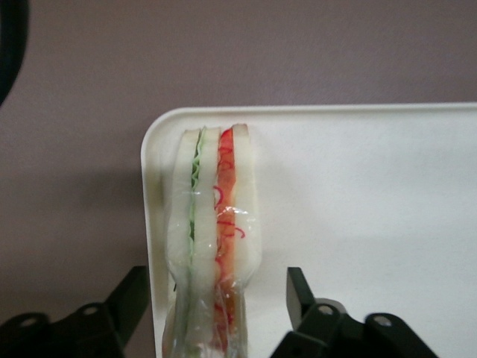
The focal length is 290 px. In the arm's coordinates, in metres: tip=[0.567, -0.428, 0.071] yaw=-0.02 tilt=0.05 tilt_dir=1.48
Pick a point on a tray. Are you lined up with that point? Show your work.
Tray: pixel (367, 188)
Going straight down, the gripper lands at: (219, 275)
Gap right in the image ≈ 0.110 m
Gap up in the image ≈ 0.040 m
Image right, in the arm's axes = (cos(yaw), sin(yaw)) = (cos(-0.02), sin(-0.02)) = (1.000, -0.020)
Image up, in the arm's axes = (-sin(yaw), cos(yaw)) = (0.020, 1.000)
Move = gap right · image right + gap up · image up = 0.110 · (1.000, -0.020) + 0.040 · (0.020, 1.000) = (0.111, 0.038) m
Goal = tip + move = (0.567, -0.428) + (0.111, 0.038) = (0.678, -0.390) m
Distance to move = √(0.111² + 0.038²) = 0.117 m
Lined up (within 0.02 m)? 0.117 ≥ 0.02, so no
